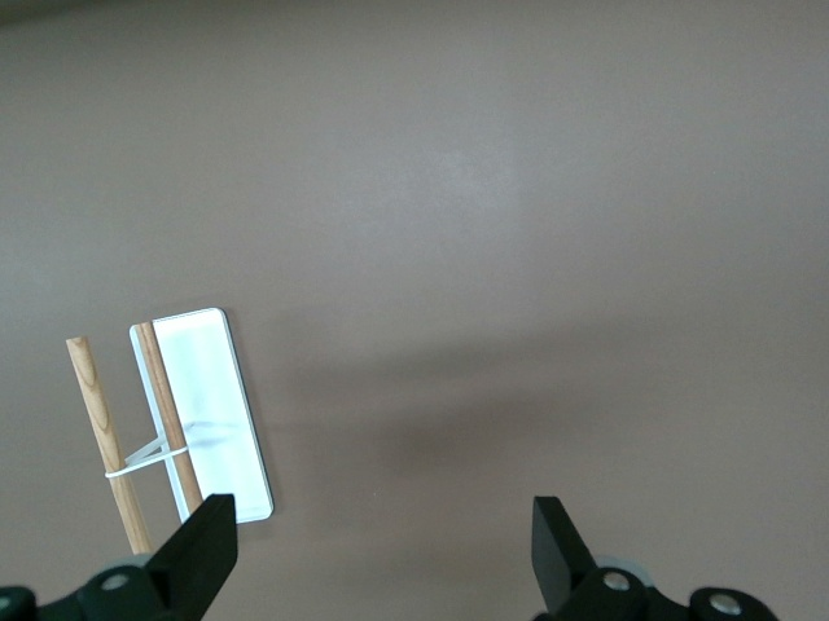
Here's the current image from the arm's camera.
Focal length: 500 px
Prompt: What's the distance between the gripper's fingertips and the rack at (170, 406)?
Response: 34.6 centimeters

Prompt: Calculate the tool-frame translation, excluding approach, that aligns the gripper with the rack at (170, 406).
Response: left: 20.9 centimeters / down: 4.2 centimeters

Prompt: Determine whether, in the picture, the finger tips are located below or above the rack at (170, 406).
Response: below

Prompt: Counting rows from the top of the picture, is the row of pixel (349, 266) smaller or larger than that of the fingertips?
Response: smaller

